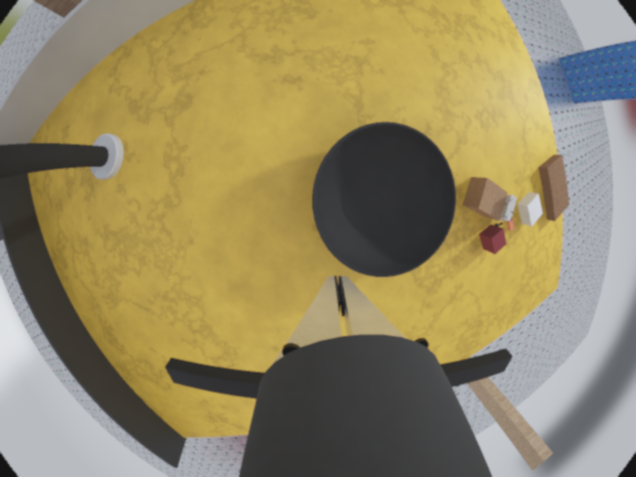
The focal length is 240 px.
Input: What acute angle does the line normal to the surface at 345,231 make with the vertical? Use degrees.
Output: 31°
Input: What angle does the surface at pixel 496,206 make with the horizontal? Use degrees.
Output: 0°
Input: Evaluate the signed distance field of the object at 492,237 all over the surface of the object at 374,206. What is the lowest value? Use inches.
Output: 5.7 in
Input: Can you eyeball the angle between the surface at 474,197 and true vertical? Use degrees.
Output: 0°
